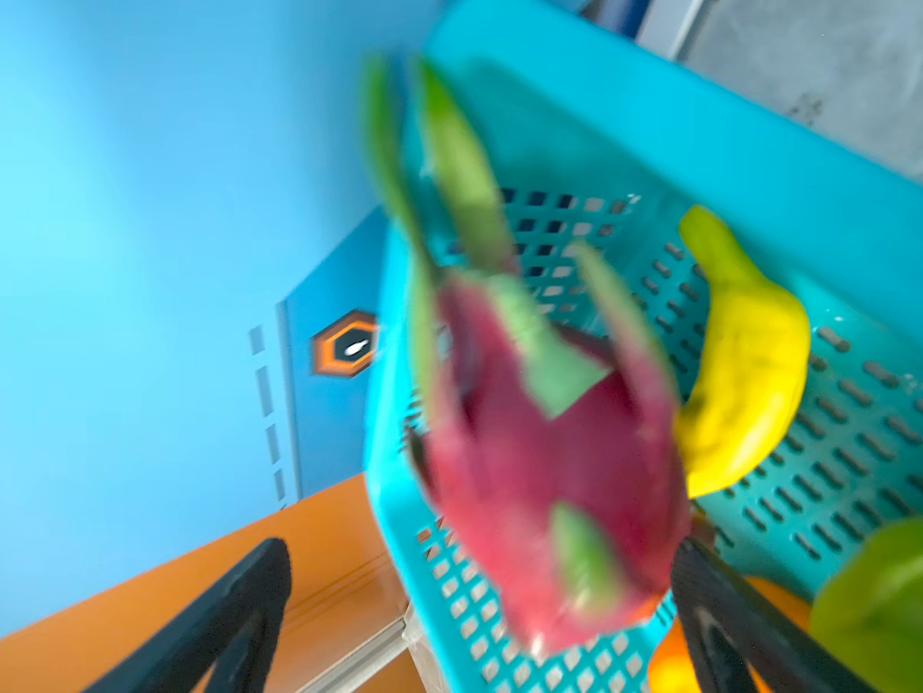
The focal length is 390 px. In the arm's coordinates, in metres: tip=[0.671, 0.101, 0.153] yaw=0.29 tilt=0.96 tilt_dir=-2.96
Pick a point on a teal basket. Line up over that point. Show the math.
Teal basket: at (616, 140)
Spot straight below the gripper: (506, 537)
Offset right in the picture ≈ 0.010 m
Offset up in the picture ≈ 0.086 m
Picture right, in the arm's axes = (cos(yaw), sin(yaw)) = (cos(0.29), sin(0.29)) = (0.958, 0.286)
Picture up, in the arm's axes = (-sin(yaw), cos(yaw)) = (-0.286, 0.958)
Move = offset right × picture right + offset up × picture up = 0.010 × (0.958, 0.286) + 0.086 × (-0.286, 0.958) = (-0.015, 0.085) m
Target = tip + move = (0.671, 0.101) + (-0.015, 0.085) = (0.656, 0.186) m
Distance to move = √((-0.015)² + 0.085²) = 0.086 m
Lined up before moving (within 0.02 m)? 0.086 ≥ 0.02, so no
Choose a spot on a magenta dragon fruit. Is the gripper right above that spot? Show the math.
Magenta dragon fruit: at (551, 474)
Spot straight below the gripper: (506, 537)
Offset right in the picture ≈ 0.006 m
Offset up in the picture ≈ 0.018 m
Picture right, in the arm's axes = (cos(yaw), sin(yaw)) = (cos(0.29), sin(0.29)) = (0.958, 0.286)
Picture up, in the arm's axes = (-sin(yaw), cos(yaw)) = (-0.286, 0.958)
Move = offset right × picture right + offset up × picture up = 0.006 × (0.958, 0.286) + 0.018 × (-0.286, 0.958) = (0.001, 0.019) m
Target = tip + move = (0.671, 0.101) + (0.001, 0.019) = (0.672, 0.120) m
Distance to move = √(0.001² + 0.019²) = 0.019 m
Lined up (within 0.02 m)? 0.019 < 0.02, so yes
